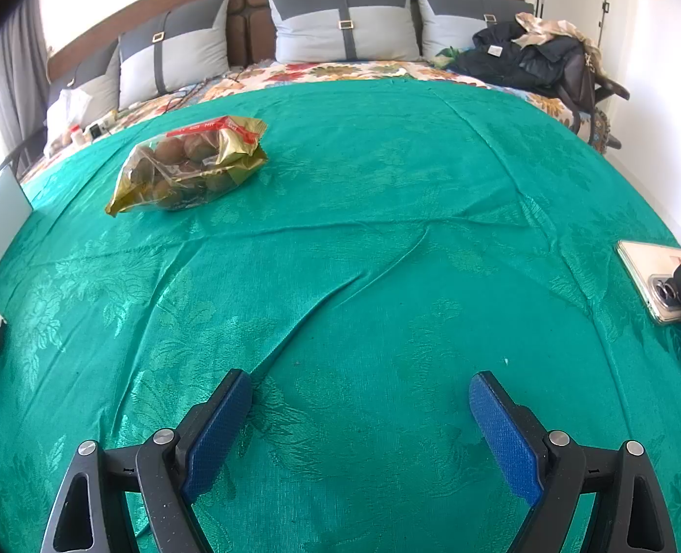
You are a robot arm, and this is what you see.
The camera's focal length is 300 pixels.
Q: What's the distance between the gold snack bag seen at column 189, row 165 and the surface at column 308, row 149? Roughly is fine. Reply in plain English.
A: As the crow flies, the gold snack bag seen at column 189, row 165 to the surface at column 308, row 149 is 104 millimetres.
Q: please estimate depth for the gold snack bag seen at column 189, row 165
Roughly is fine. Reply in plain English.
A: Along the camera's viewing axis, the gold snack bag seen at column 189, row 165 is 185 millimetres out.
Q: For this image, determine the depth of the surface at column 308, row 149. Roughly is fine. Reply in plain English.
A: In this image, the depth of the surface at column 308, row 149 is roughly 246 millimetres.
Q: quick q: the surface at column 200, row 479 under 130 millimetres from the cam? (yes/no)
A: Yes
Q: I'd like the distance from the camera to the surface at column 293, row 181. Roughly is fine. Reply in plain English.
A: The camera is separated from the surface at column 293, row 181 by 213 millimetres.
Q: Tell me which of the surface at column 423, row 462 and the surface at column 467, row 115 sits nearer to the lens. Reply in plain English.
A: Of the surface at column 423, row 462 and the surface at column 467, row 115, the one in front from the camera's view is the surface at column 423, row 462.
Q: Where along the depth axis is the surface at column 538, row 147, counting from the camera? Roughly is fine. Reply in plain English.
A: The estimated depth of the surface at column 538, row 147 from the camera is 257 millimetres.
